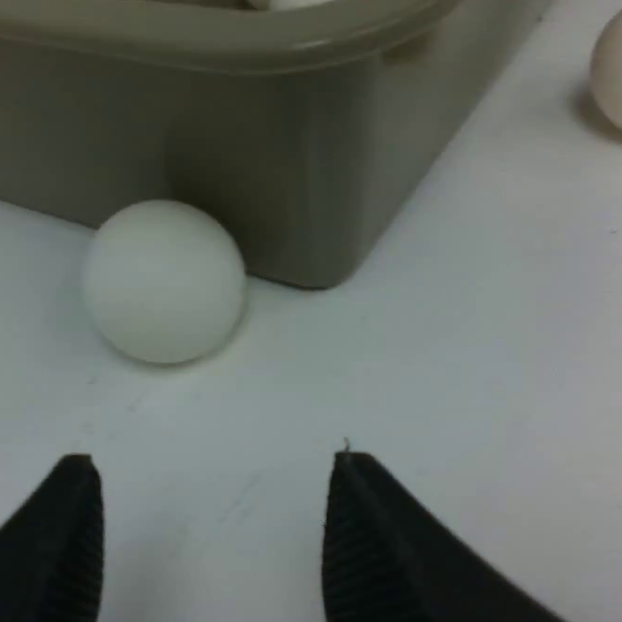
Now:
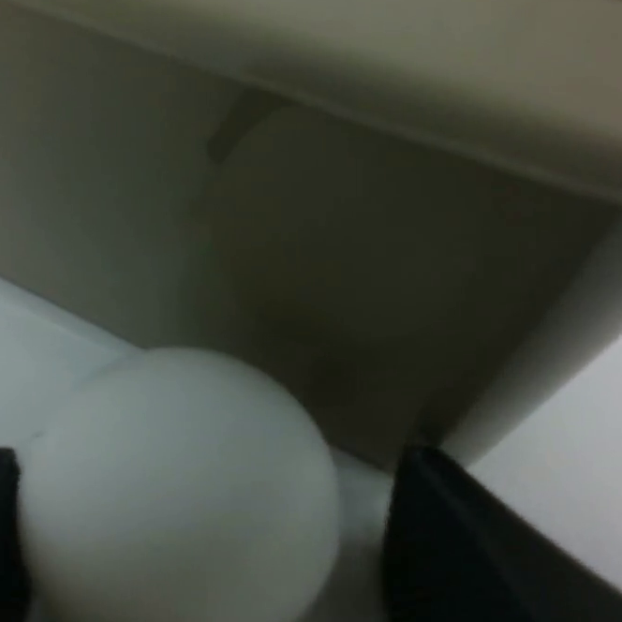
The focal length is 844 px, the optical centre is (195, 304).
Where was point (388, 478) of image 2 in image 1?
[288, 285]
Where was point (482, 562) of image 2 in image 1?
on the gripper
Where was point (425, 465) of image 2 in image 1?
on the gripper
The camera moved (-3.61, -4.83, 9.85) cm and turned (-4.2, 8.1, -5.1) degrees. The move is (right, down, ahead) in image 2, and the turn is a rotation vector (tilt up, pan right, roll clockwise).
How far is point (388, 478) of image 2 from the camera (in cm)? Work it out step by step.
Same point in image 1: (288, 285)
Lens distortion: small
With the camera's turn undone = (288, 285) rotated by (4.2, -8.1, 5.1) degrees = (173, 226)
Shift in y = 226 - 478 = -252 px
Pixels from centre = 226 - 304 = -78 px
Depth = (focal length * move down - pixels from centre * move ahead) / shift = (844 * (-4.83) - (-78) * 9.85) / (-252) = (-4076.52 - (-768.3)) / (-252) = -3308.22 / (-252) = 13.1 cm
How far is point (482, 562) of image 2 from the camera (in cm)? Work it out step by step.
Same point in image 1: it moves with the camera, so can't triangulate
Depth ~ 8.8 cm
